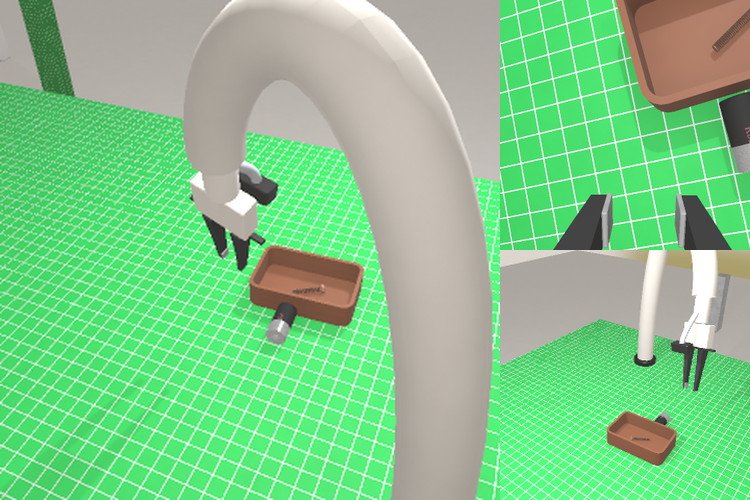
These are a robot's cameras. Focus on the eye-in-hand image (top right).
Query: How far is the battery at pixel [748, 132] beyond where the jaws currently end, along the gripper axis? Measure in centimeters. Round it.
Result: 11cm
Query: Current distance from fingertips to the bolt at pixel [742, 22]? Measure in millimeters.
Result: 198mm
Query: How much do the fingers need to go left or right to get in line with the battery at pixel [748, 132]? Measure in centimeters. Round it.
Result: Right 8cm
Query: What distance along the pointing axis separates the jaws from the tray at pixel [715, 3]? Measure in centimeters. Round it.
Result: 18cm
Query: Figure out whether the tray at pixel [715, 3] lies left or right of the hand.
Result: Right
